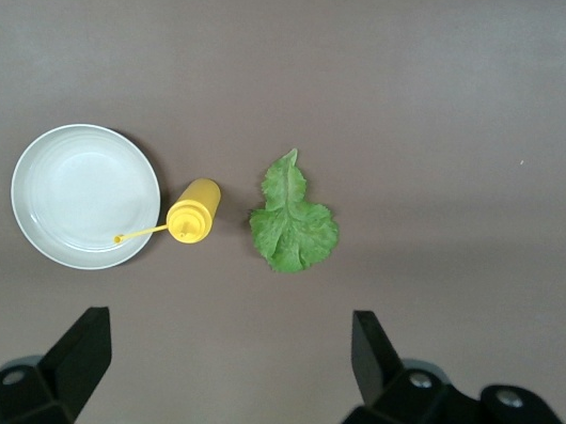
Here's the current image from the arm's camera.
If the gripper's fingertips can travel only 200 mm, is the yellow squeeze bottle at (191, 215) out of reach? Yes.
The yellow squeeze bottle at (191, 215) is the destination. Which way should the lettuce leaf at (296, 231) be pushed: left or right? Left.
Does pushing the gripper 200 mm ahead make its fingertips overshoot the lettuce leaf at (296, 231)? No.
